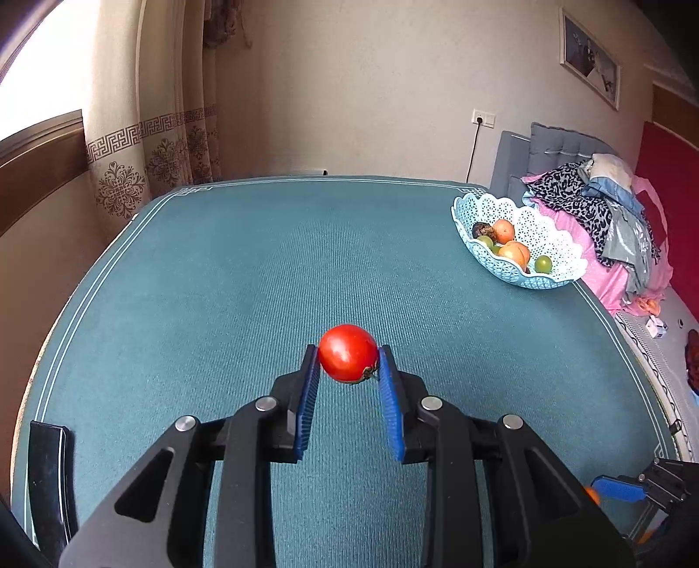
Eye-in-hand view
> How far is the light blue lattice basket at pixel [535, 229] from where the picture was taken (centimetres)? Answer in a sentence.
Seen from the camera, the light blue lattice basket at pixel [535, 229] lies at a depth of 36.6 centimetres.
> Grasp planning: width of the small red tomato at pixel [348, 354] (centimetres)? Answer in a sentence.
In reality, the small red tomato at pixel [348, 354] is 2.7 centimetres wide.
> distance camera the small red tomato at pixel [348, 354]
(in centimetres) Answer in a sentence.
The distance from the camera to the small red tomato at pixel [348, 354] is 11.2 centimetres.
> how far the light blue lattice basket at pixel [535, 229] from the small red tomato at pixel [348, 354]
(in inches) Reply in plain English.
Straight-line distance, the light blue lattice basket at pixel [535, 229] to the small red tomato at pixel [348, 354]: 16.7 inches.
